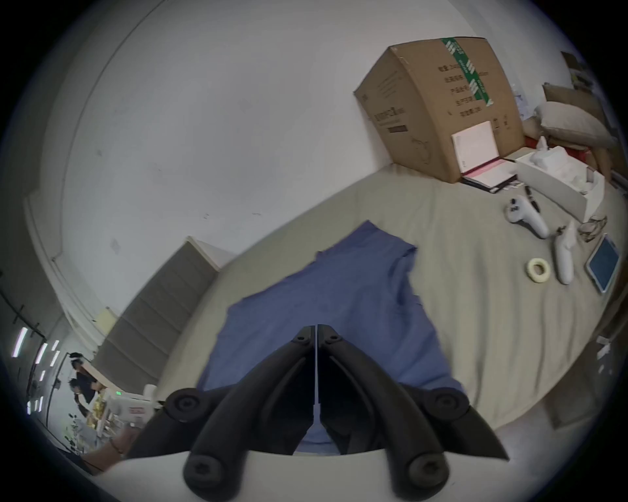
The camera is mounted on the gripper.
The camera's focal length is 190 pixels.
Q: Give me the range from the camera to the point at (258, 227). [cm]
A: About 125.1 centimetres
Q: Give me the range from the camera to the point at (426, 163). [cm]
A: About 61.0 centimetres
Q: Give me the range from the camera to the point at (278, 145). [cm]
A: About 97.5 centimetres
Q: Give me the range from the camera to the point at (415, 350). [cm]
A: About 22.9 centimetres
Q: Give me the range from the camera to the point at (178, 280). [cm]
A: About 100.3 centimetres
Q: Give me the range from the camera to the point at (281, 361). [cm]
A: About 7.1 centimetres
